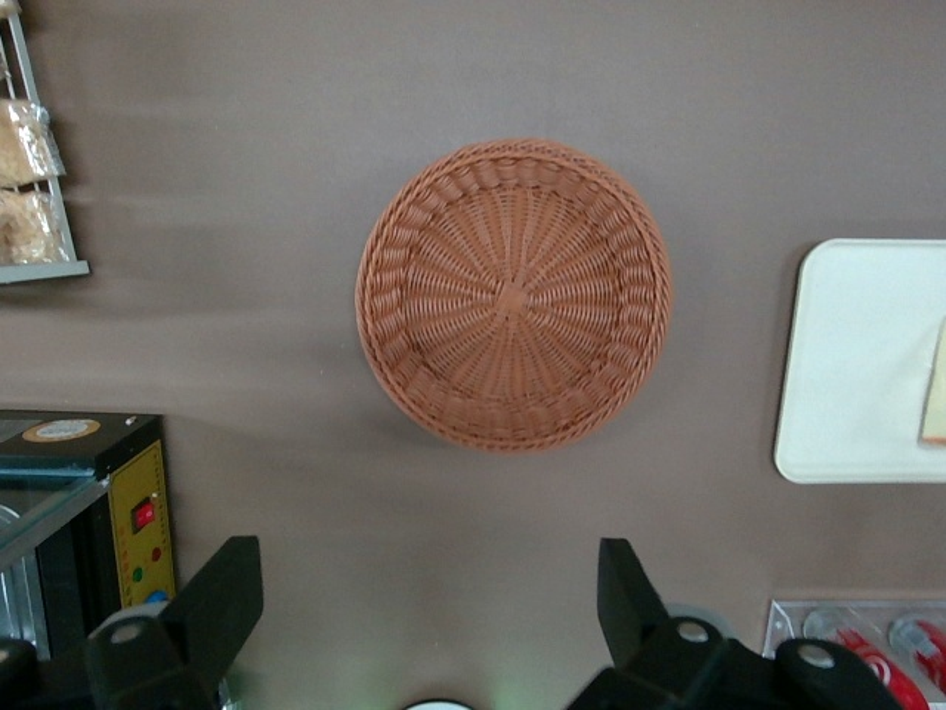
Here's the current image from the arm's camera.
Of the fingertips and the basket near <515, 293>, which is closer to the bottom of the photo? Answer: The fingertips.
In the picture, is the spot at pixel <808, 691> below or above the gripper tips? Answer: Below.
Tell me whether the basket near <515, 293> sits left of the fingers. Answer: Nope.
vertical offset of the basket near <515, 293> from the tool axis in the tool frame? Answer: 52 millimeters up.
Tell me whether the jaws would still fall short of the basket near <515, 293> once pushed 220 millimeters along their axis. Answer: Yep.
